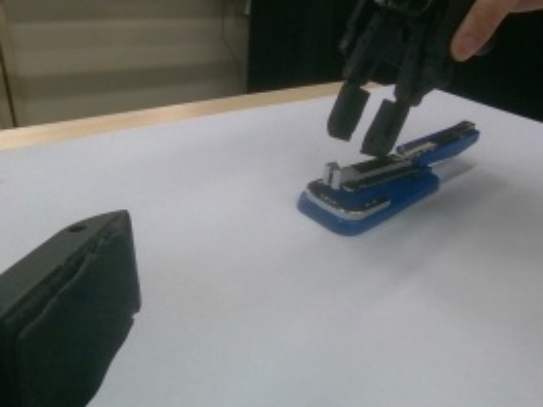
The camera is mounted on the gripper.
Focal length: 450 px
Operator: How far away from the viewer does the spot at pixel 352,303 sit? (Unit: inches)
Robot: 9.9
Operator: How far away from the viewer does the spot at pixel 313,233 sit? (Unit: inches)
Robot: 12.2
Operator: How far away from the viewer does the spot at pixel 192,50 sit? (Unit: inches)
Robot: 70.6
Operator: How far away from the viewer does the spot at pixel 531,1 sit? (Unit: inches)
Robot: 10.9
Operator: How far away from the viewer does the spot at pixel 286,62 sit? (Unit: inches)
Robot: 64.0
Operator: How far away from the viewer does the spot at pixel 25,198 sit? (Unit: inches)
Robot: 12.6
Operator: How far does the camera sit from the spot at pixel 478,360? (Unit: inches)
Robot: 8.7
